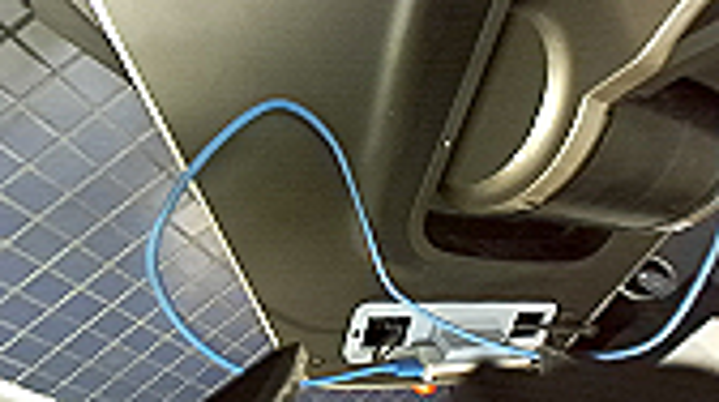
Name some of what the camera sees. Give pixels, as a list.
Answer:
- blue cable [207, 151]

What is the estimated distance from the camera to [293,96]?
0.22m

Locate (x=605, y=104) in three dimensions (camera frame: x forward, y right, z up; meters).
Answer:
(0.175, 0.116, 0.049)

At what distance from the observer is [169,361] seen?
670 millimetres

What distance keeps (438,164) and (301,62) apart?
9.9cm

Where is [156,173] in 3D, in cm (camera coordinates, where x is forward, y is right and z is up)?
(52.1, -27.0, 5.2)

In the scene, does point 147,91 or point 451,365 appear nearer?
point 147,91

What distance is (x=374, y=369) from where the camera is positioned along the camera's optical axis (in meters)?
0.29

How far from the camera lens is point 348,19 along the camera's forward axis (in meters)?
0.21

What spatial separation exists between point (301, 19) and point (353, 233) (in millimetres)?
135

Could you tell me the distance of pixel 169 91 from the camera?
19.3 centimetres

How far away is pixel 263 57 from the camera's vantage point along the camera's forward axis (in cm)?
20.6

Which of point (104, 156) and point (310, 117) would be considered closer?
point (310, 117)

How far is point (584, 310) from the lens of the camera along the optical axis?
0.40 metres

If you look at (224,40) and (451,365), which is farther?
(451,365)

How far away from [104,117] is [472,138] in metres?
0.46

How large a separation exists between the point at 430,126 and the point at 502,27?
65mm

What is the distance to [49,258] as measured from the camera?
20.61 inches
